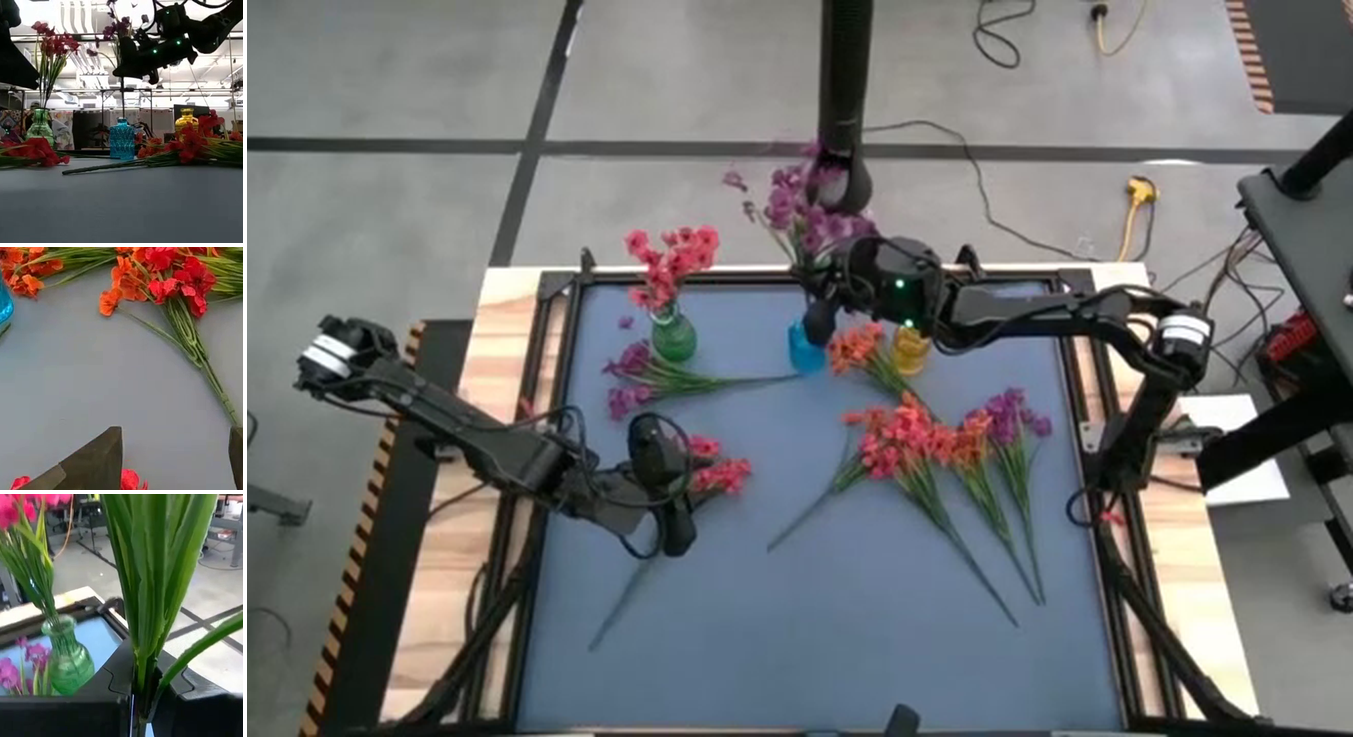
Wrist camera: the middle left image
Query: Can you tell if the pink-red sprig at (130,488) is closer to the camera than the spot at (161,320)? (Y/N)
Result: Y.
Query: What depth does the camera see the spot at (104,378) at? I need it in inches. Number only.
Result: 11.3
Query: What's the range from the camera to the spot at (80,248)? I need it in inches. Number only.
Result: 15.3
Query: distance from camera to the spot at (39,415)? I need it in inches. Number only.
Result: 10.2
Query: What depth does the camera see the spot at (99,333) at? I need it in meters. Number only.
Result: 0.327
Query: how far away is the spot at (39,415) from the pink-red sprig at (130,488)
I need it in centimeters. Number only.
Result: 10.6
